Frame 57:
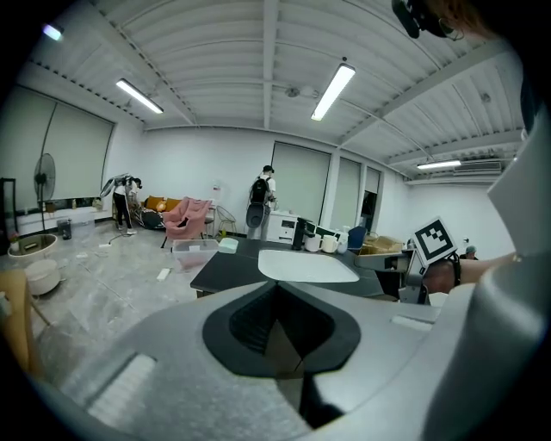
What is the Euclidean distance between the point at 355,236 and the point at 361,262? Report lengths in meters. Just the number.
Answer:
2.54
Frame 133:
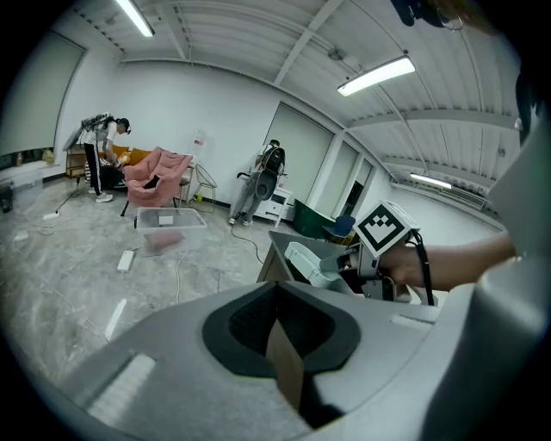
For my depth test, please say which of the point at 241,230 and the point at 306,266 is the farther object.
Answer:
point at 241,230
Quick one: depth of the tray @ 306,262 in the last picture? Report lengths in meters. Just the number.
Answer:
0.23
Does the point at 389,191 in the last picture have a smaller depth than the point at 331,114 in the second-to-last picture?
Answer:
Nope.
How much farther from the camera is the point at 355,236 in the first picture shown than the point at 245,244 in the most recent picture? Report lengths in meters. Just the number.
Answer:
0.64
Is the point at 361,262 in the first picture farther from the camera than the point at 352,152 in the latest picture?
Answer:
Nope.
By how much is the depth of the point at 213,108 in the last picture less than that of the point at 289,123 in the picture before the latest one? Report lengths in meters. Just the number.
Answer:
0.75
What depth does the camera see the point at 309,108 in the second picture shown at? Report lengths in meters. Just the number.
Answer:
2.39
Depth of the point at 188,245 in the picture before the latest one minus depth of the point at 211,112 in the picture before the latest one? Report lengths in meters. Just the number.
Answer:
-0.70
